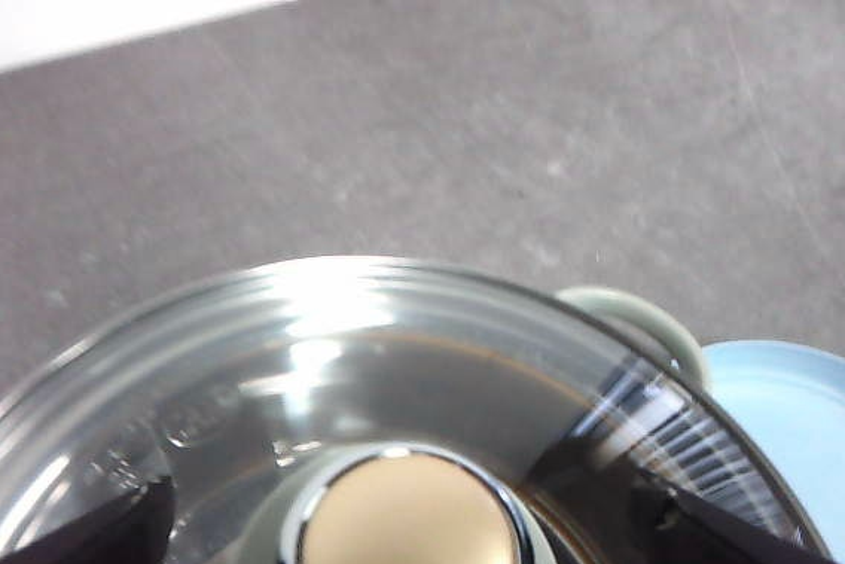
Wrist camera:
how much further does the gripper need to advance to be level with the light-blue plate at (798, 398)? around 228 mm
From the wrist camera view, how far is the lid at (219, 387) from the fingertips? around 104 mm
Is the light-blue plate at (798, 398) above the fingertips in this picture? yes
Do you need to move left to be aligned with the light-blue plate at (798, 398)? no
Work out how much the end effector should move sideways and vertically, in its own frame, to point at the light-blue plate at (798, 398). right: 218 mm, down: 80 mm
